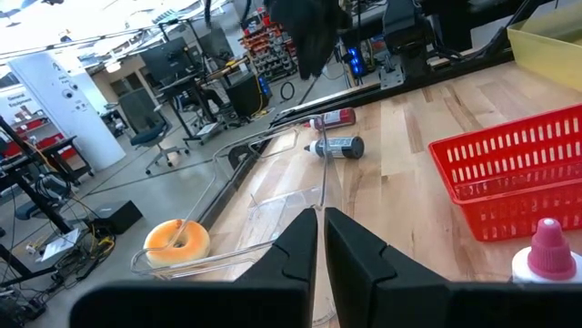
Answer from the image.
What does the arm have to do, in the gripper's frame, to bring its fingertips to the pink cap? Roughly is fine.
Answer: It needs 104 mm to the right, 28 mm down and 11 mm forward.
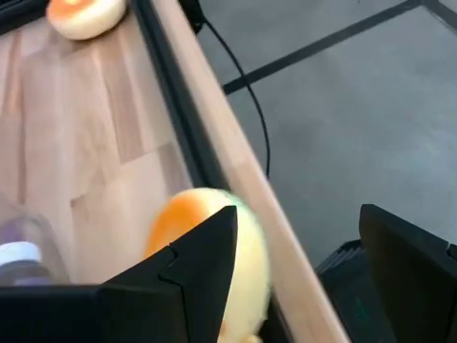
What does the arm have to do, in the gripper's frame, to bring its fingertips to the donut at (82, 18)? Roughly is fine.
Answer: It needs 208 mm to the left, 91 mm up and 251 mm forward.
